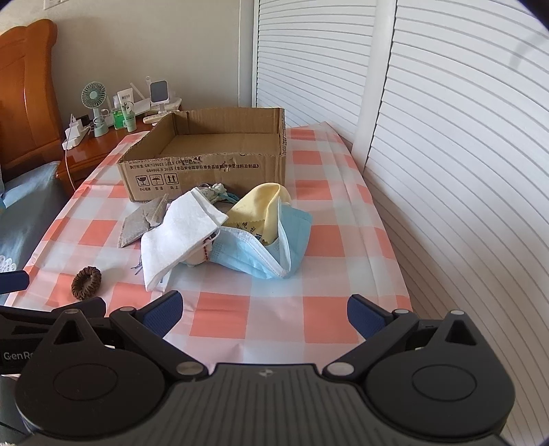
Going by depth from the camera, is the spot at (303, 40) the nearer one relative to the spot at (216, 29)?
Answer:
yes
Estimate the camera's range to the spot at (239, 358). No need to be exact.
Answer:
22 cm
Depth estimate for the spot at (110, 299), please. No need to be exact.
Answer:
26 cm
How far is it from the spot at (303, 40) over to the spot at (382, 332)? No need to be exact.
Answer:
82 cm
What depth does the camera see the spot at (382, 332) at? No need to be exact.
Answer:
7 cm
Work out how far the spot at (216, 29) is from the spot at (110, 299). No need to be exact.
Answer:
112 cm
